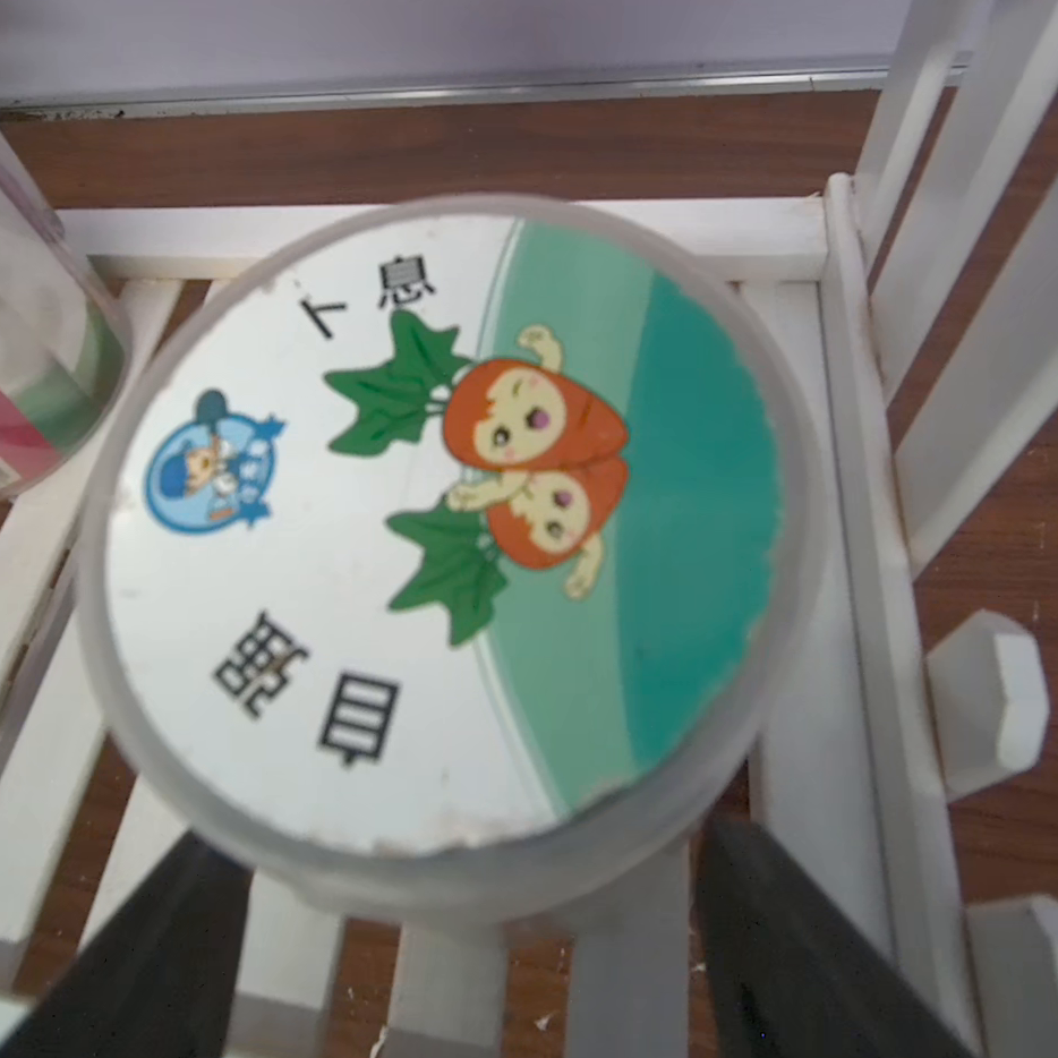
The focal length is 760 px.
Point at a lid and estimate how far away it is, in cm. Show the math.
Position in the image: (448, 547)
Opposite edges: (287, 878), (614, 218)
Span in pixels = √((614 - 287)² + (878 - 218)²) = 737 px
Physical span ≈ 9.0 cm
Depth = focal length · physical span / span in pixels = 760 · 9.0 / 737 = 9.3 cm
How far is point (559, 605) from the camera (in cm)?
8.6
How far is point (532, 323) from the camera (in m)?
0.108
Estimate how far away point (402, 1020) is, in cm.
13.8
